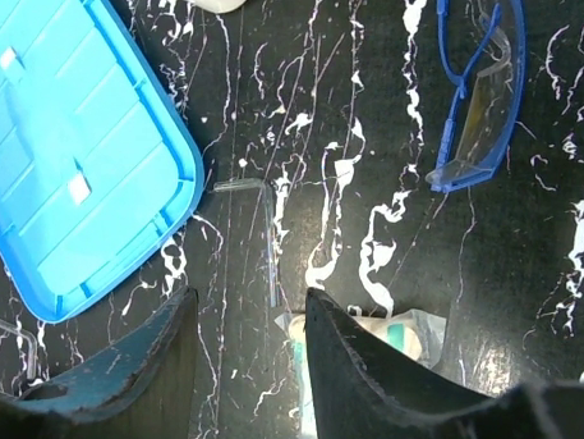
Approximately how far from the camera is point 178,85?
0.400m

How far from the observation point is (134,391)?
73 mm

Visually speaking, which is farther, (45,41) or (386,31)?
(45,41)

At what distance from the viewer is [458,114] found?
12.49 inches

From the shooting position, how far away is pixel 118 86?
1.359ft

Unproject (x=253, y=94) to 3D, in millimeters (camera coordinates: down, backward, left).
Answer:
(-93, -373, 29)

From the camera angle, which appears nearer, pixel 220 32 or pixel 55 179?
pixel 220 32

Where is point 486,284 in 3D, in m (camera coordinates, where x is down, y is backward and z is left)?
(0.041, -0.316, -0.120)

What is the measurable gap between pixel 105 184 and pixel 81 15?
0.149 metres

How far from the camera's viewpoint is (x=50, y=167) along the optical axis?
0.449m

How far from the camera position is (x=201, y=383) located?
1.328 feet

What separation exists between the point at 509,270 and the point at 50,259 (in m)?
0.388

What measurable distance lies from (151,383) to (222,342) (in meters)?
0.326

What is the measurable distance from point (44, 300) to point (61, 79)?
20.6 centimetres

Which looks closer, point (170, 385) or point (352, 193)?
point (170, 385)

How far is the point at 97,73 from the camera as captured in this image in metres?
0.423

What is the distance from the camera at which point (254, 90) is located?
372mm
